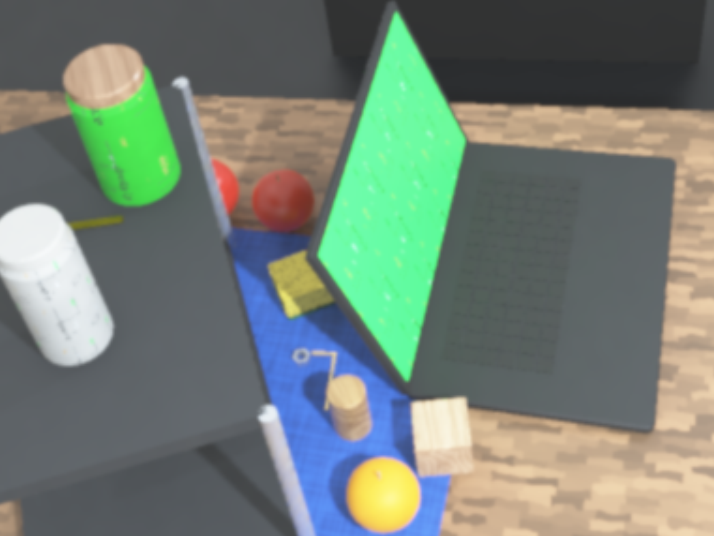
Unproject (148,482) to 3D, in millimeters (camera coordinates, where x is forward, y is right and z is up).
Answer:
(1164, -203, -209)

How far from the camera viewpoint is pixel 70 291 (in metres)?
0.896

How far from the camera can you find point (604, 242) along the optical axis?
129.0cm

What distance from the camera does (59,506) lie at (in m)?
1.158

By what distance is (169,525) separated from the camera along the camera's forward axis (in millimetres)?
1132

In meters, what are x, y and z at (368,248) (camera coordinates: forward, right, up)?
(1.152, 0.011, 0.019)

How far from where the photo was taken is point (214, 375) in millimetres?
941

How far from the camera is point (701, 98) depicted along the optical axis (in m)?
2.597

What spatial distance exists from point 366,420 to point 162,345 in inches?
10.98

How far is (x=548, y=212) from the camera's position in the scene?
1325mm

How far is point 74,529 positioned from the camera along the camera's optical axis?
3.743ft

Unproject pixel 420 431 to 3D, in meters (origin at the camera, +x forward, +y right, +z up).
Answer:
(1.125, 0.059, -0.153)

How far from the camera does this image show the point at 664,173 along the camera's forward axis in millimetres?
1341
